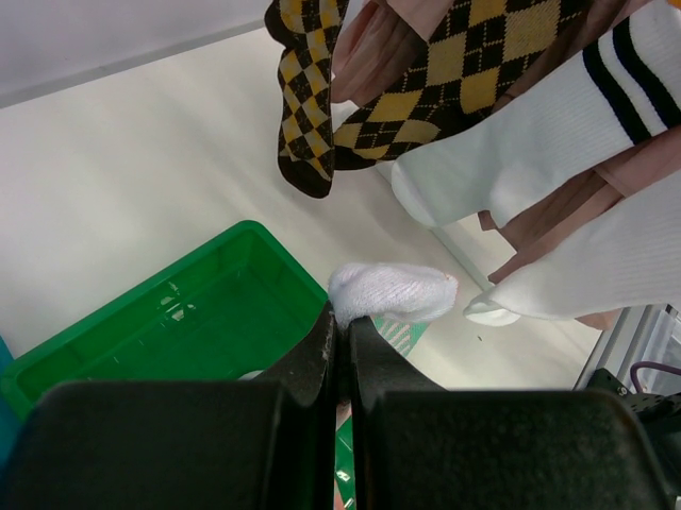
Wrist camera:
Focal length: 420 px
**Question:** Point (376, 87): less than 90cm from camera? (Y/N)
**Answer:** Y

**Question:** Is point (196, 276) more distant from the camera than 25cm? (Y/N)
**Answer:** Y

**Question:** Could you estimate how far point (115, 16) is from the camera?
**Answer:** 52.8cm

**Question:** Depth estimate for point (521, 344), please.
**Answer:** 53.4cm

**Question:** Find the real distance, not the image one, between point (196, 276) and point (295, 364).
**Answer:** 34.9cm

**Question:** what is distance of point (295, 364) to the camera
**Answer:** 8.9cm

